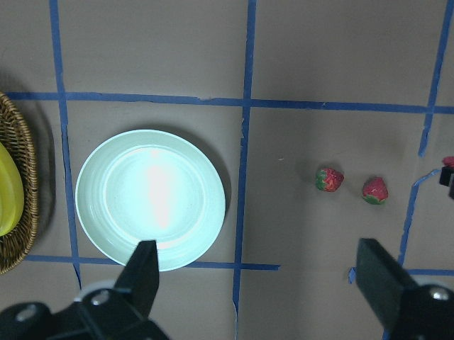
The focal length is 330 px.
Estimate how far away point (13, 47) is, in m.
0.410
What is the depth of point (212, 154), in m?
0.445
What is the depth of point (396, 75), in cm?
41.8
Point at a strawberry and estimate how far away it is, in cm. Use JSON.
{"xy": [328, 178], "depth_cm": 42.6}
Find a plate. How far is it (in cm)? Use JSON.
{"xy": [147, 185], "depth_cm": 45.0}
